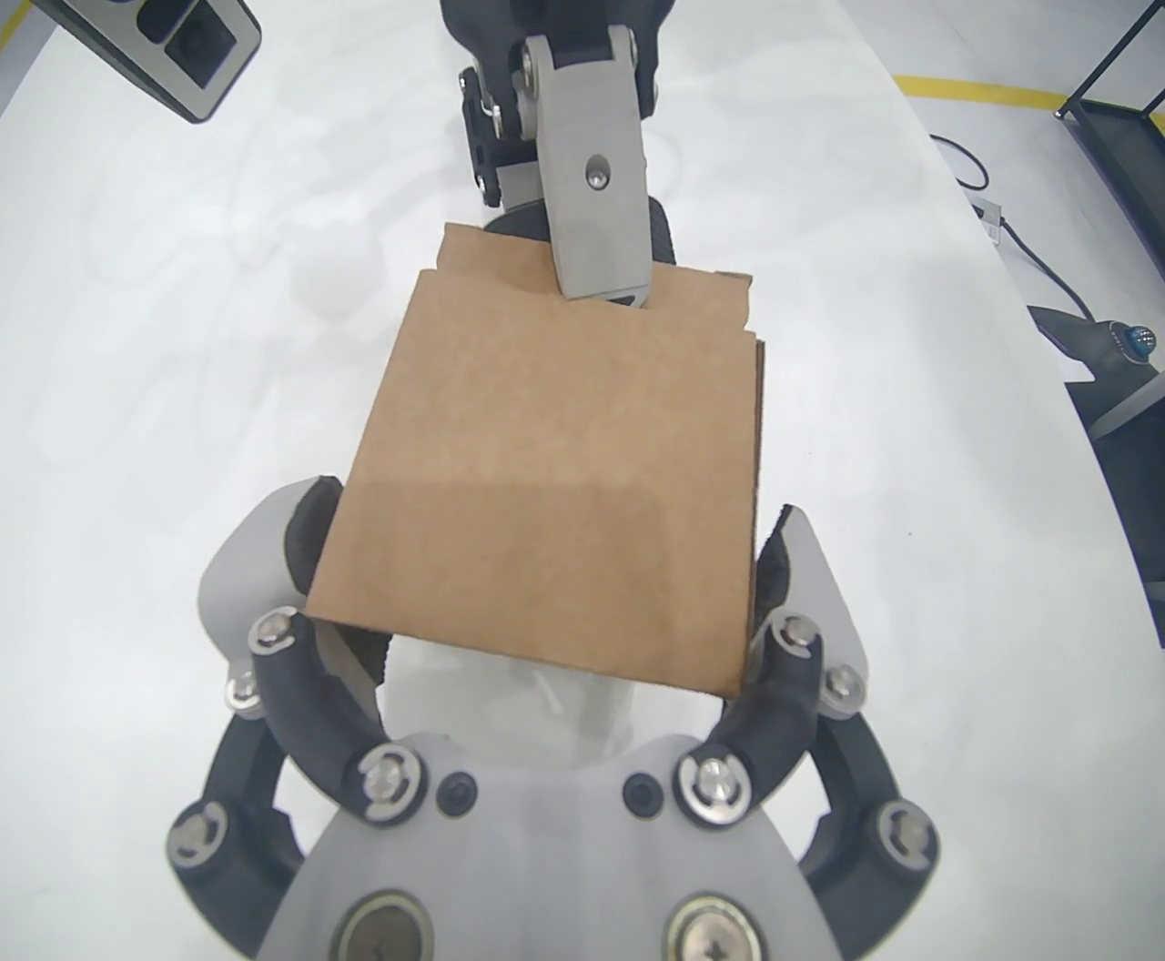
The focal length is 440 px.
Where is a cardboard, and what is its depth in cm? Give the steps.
Pixel: (552, 489)
Opposite edges: (369, 420), (755, 492)
Apparent size = √((755 - 369)² + (492 - 420)²) = 393 px
True size ≈ 8.2 cm
Distance = focal length · true size / apparent size = 440 · 8.2 / 393 = 9.2 cm
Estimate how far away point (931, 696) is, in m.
0.155
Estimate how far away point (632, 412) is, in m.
0.093
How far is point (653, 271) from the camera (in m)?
0.108
